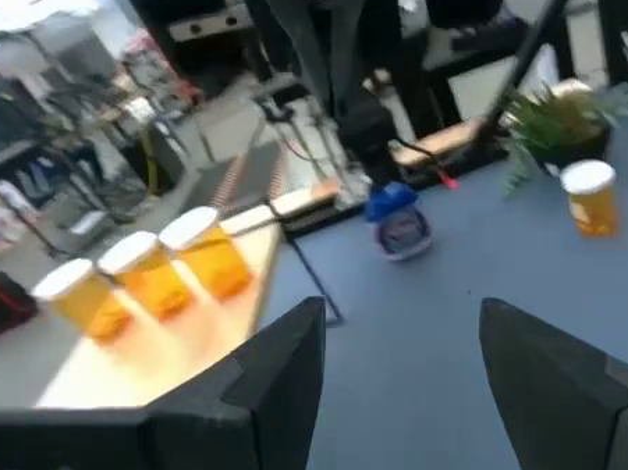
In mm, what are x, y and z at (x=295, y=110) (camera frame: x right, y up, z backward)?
(-45, 329, -1207)

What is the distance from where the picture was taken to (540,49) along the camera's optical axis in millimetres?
562

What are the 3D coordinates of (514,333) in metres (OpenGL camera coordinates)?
(0.038, -0.019, -0.082)

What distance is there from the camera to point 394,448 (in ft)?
1.188

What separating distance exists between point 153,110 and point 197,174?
0.848 metres

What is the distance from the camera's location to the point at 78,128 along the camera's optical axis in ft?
13.097

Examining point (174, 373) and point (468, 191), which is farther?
point (468, 191)

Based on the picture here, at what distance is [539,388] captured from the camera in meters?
0.073

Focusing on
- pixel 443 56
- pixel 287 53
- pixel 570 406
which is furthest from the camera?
pixel 443 56

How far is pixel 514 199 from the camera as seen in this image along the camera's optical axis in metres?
0.544

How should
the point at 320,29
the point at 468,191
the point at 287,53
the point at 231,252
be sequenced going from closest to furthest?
the point at 320,29, the point at 287,53, the point at 231,252, the point at 468,191

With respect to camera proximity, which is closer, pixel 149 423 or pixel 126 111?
pixel 149 423

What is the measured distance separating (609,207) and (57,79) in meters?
4.516

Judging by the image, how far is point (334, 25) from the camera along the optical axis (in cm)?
20.4

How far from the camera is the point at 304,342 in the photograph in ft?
0.263

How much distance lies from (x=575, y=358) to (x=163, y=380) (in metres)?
0.312

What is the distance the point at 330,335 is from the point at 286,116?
83.8cm

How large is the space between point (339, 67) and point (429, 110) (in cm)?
92.4

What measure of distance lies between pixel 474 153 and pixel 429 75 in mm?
445

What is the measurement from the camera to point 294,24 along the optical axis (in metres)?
0.209

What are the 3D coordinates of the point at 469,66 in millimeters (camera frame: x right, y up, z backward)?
(339, 368, -949)

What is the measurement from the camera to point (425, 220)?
0.529 metres

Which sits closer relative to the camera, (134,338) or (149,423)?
(149,423)
